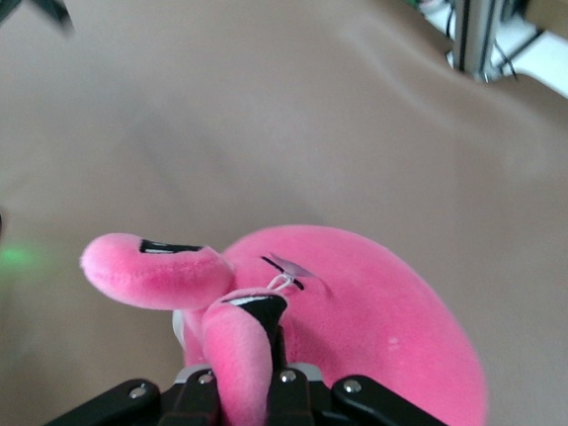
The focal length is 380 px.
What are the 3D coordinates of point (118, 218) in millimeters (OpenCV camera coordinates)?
(-333, 12, 762)

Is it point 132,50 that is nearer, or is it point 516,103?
point 516,103

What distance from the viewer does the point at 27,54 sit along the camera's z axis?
1071 millimetres

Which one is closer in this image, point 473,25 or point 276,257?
point 276,257

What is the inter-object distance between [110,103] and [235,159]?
39.4 cm

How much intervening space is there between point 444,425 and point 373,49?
0.66 m

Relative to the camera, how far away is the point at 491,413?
458 mm

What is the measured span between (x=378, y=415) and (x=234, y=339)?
55 mm

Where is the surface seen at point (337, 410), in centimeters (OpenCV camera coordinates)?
(1.5, 5.6, 10.8)

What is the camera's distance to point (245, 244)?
22.4 centimetres

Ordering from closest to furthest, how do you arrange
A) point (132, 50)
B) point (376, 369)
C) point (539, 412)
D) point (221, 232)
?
point (376, 369) < point (539, 412) < point (221, 232) < point (132, 50)

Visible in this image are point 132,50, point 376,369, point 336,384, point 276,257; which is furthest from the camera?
point 132,50

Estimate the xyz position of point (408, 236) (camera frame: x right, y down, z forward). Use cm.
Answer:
(17.8, 3.4, 54.9)

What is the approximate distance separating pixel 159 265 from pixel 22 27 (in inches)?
52.69

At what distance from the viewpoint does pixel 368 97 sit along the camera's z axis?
2.083 feet

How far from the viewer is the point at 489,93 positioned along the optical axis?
564mm

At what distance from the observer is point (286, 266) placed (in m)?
0.20

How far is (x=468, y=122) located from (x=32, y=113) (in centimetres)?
102.8

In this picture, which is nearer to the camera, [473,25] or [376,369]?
[376,369]

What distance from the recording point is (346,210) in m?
0.59

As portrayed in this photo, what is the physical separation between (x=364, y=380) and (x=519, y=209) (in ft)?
1.61

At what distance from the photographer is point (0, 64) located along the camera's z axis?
1.11m

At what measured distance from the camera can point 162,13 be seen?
2.952 ft
